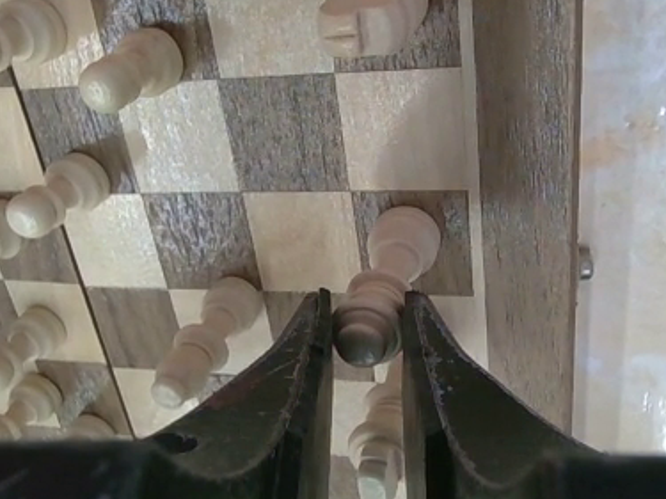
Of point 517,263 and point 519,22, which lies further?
point 517,263

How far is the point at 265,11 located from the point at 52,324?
0.12m

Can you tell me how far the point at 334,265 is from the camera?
0.19 meters

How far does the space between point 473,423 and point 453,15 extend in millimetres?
98

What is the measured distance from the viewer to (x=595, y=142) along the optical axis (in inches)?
6.98

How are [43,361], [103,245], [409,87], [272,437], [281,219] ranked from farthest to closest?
[43,361] > [103,245] > [281,219] > [409,87] > [272,437]

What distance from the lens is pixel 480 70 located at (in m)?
0.15

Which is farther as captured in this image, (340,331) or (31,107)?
(31,107)

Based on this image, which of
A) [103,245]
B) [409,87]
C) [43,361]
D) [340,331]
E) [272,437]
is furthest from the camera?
[43,361]

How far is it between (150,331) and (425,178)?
102 millimetres

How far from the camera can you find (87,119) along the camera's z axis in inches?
7.41

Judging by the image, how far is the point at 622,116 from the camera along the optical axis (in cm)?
17.2

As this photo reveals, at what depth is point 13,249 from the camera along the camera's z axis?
8.16 inches

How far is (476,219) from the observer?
0.17 meters

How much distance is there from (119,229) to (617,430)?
16.7cm

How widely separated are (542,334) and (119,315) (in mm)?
126

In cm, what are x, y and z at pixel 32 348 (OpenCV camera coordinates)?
(-9.1, 3.0, 22.0)

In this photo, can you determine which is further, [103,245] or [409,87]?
[103,245]

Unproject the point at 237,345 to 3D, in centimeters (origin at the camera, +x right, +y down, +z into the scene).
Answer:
(-2.8, 2.8, 21.3)

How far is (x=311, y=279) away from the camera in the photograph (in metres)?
0.19

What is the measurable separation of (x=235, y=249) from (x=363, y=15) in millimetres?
93

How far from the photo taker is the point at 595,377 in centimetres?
21.3

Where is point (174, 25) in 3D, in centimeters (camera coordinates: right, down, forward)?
(-3.8, -5.4, 16.8)
